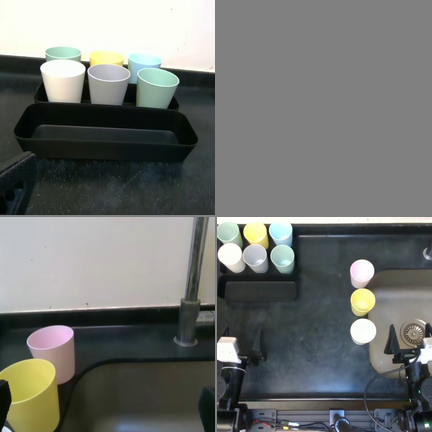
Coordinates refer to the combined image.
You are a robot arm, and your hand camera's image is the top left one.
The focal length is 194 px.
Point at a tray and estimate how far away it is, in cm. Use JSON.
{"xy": [105, 148], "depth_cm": 27.2}
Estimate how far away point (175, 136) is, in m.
0.344
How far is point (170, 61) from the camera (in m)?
0.475
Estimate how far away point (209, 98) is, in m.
0.472
